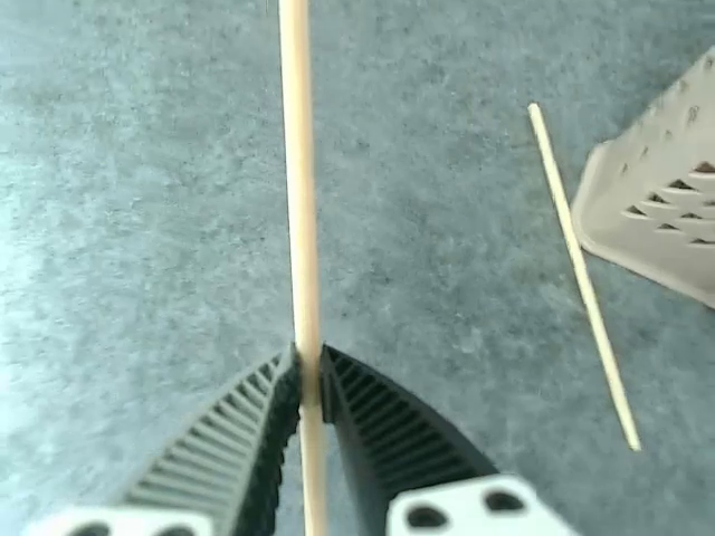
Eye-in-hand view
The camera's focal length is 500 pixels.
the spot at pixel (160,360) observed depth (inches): 10.0
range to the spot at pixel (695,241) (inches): 9.5
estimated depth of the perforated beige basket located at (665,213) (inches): 9.0
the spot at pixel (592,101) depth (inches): 12.0
